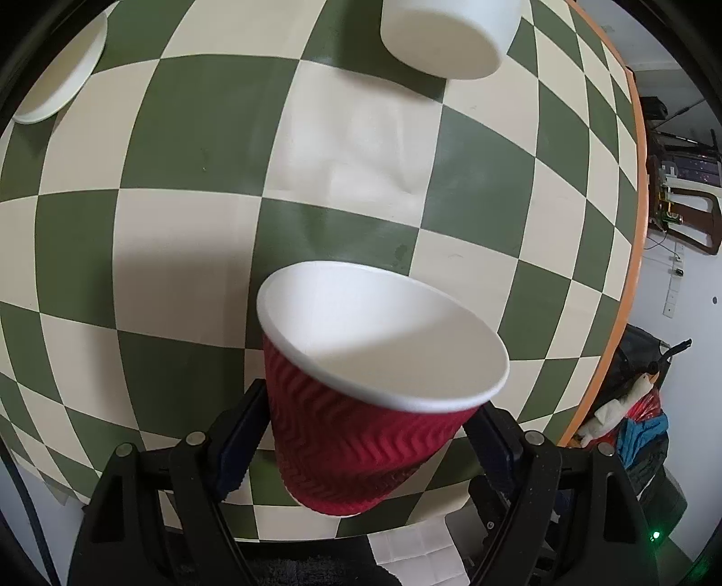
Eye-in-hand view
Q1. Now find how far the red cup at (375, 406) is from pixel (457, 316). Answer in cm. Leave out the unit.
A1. 8.4

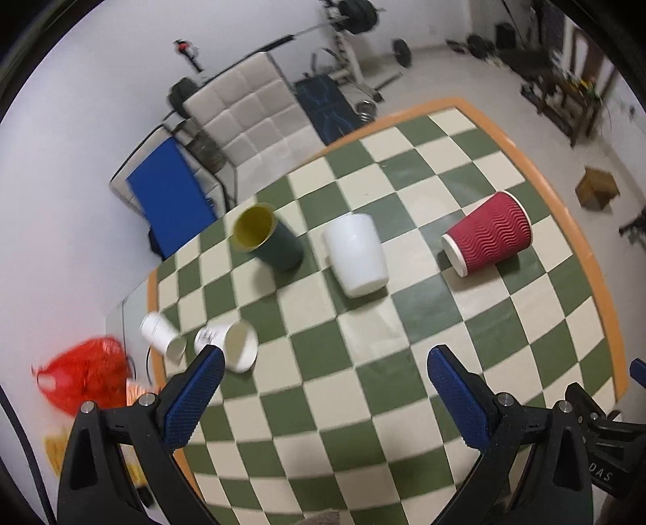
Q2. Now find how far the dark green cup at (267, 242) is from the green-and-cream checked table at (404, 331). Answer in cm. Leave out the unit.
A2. 20.9

